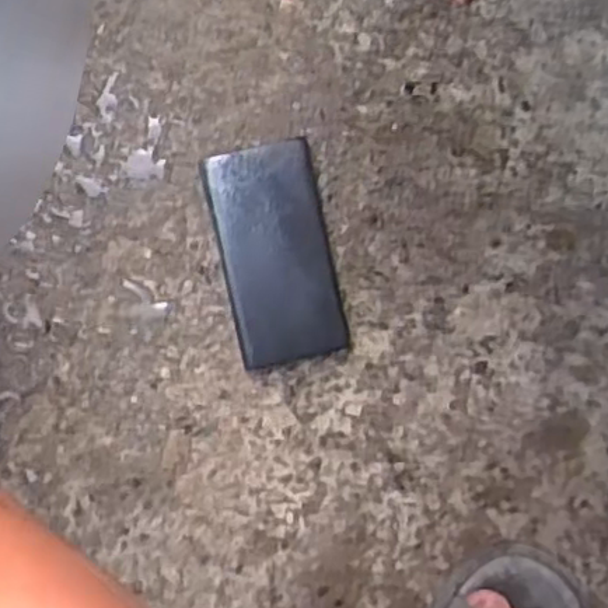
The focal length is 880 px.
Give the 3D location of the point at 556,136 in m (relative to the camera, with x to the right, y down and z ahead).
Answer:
(0.158, -0.105, 0.548)

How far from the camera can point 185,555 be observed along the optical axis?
0.56 metres

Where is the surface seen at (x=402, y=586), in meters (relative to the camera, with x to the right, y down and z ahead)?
(0.062, 0.177, 0.564)

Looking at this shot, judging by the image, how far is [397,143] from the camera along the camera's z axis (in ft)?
1.78

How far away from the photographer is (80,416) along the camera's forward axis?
54.7 cm

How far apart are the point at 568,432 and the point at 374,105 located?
240mm

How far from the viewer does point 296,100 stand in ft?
1.76

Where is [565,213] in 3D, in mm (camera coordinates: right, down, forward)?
(164, -57, 552)

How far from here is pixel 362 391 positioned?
55.4 centimetres

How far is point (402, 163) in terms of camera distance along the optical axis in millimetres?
544

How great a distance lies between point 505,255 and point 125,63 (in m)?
0.26

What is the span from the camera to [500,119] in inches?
21.47

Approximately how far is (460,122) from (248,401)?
219 millimetres

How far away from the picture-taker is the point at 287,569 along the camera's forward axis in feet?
1.84

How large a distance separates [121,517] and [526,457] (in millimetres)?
257

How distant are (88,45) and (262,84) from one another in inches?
4.29

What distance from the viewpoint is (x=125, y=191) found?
1.755 ft

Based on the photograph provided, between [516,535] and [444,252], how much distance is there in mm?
185
